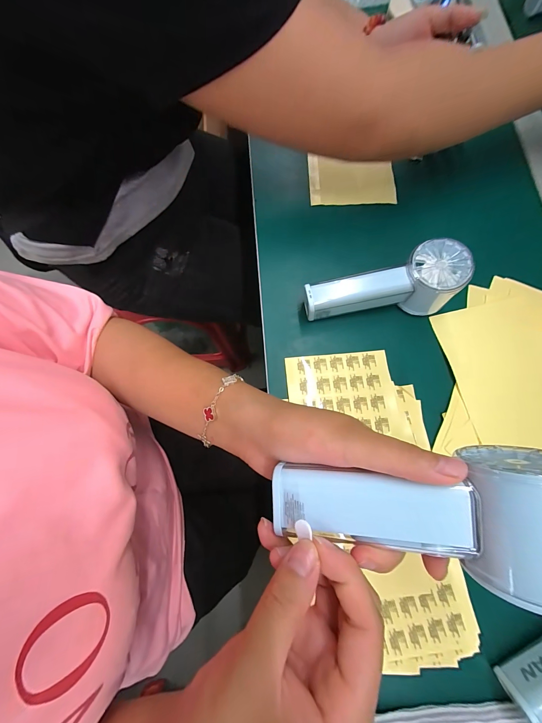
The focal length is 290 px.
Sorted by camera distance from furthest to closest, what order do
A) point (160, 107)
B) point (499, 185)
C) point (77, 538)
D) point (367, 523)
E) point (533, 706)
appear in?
point (499, 185)
point (160, 107)
point (533, 706)
point (77, 538)
point (367, 523)

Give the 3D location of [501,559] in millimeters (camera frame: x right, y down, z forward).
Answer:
(104, 89, 129)

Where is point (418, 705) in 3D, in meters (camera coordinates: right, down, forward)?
(0.119, 0.276, 0.230)

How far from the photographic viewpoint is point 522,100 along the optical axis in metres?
0.258

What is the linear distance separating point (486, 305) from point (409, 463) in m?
0.260

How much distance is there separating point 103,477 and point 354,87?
351 millimetres

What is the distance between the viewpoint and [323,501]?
15.7 centimetres

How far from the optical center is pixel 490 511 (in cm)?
13.4

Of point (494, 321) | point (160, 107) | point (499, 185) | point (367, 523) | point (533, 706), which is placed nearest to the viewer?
point (367, 523)

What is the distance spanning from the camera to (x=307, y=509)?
0.518 feet

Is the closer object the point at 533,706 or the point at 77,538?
the point at 77,538

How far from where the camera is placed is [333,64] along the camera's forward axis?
214mm

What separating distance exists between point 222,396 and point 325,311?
0.146 metres

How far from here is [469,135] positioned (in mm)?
289

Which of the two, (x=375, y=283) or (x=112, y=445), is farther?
(x=375, y=283)

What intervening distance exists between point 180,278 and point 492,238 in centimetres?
46.4

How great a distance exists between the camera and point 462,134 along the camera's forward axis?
28.2 centimetres

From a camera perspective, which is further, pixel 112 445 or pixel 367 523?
pixel 112 445

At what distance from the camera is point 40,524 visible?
0.169m

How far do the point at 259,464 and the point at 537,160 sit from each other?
0.532 meters

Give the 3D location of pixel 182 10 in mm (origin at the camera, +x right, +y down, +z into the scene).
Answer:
(-61, -243, 198)

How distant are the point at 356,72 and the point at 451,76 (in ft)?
0.267

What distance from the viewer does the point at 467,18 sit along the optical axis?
0.966 feet
